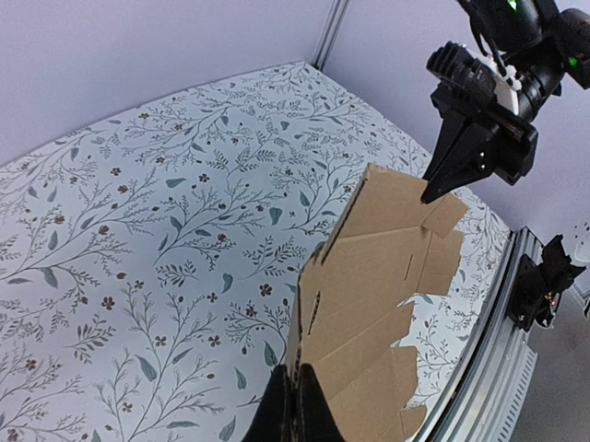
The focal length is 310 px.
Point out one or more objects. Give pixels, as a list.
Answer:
- sheet (378,285)

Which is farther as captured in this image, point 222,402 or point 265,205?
point 265,205

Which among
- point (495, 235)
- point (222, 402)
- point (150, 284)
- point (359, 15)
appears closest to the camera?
point (222, 402)

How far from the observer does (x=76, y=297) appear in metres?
0.311

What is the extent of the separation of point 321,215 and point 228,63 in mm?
414

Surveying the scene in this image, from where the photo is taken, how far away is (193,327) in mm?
338

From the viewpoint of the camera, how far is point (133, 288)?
1.121ft

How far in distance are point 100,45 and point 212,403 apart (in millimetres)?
534

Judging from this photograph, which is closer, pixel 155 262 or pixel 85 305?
pixel 85 305

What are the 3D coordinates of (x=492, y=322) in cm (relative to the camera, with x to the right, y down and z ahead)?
(35.2, 18.7, 45.4)

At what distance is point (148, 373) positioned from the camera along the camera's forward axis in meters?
0.290

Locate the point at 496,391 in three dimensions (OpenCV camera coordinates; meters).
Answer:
(0.324, 0.278, 0.372)

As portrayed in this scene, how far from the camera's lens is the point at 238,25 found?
57.0 cm

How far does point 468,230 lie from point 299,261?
0.382 meters

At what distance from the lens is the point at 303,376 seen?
0.082 meters

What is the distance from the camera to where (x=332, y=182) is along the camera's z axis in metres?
0.543

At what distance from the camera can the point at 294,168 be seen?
538 mm

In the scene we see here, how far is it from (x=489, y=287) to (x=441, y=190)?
38.1 cm
